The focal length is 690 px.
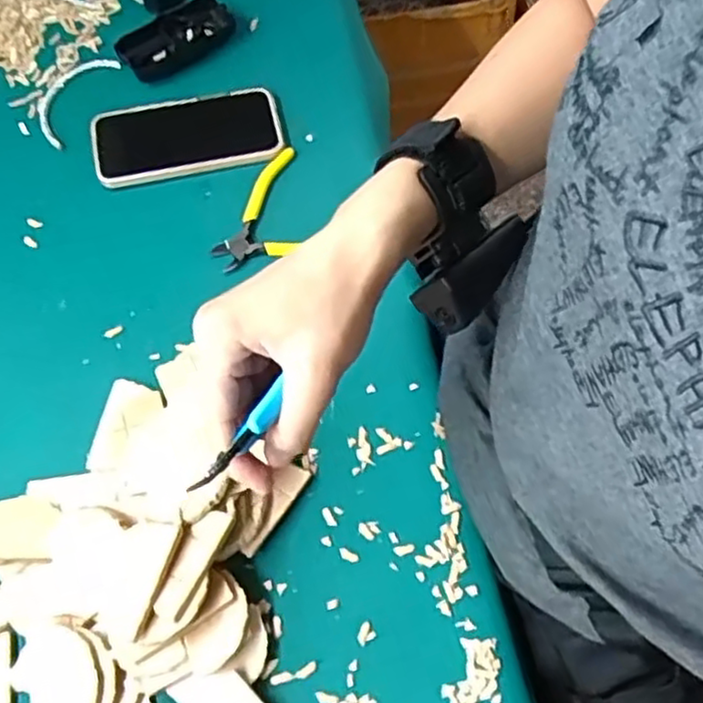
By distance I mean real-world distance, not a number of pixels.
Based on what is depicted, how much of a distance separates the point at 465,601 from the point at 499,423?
0.193 m

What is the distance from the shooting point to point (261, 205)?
1.937 feet

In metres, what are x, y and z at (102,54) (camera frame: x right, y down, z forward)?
(-0.237, -0.283, 0.661)

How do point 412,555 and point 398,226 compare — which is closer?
point 398,226

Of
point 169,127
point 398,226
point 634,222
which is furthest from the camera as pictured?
point 169,127

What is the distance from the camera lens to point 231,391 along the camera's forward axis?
0.986 ft

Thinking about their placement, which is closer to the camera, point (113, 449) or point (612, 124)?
point (612, 124)

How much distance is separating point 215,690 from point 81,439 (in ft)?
0.668

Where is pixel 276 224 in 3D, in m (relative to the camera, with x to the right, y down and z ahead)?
(-0.063, -0.108, 0.589)

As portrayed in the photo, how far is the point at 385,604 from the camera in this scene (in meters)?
0.470

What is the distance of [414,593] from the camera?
471 millimetres

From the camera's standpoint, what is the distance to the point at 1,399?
1.772ft

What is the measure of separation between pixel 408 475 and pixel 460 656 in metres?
0.122

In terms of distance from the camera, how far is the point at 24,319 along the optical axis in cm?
56.7

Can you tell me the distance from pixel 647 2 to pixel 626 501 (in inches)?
6.42

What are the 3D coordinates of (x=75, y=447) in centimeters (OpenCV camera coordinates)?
(-20.3, 7.0, 52.0)

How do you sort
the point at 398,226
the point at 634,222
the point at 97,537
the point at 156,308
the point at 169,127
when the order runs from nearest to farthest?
the point at 634,222 < the point at 398,226 < the point at 97,537 < the point at 156,308 < the point at 169,127

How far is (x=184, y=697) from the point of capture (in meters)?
0.438

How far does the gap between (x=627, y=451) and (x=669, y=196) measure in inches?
3.49

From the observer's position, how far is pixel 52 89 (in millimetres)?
652

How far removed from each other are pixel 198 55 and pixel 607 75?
536 mm

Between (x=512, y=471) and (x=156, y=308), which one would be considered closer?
(x=512, y=471)

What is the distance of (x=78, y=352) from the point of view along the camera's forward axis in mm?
553
